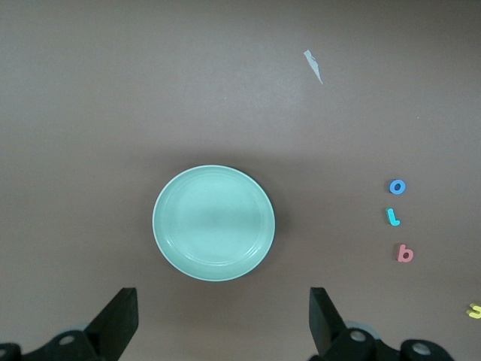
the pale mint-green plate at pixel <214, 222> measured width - 8 inches
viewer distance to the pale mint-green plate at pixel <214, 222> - 19 inches
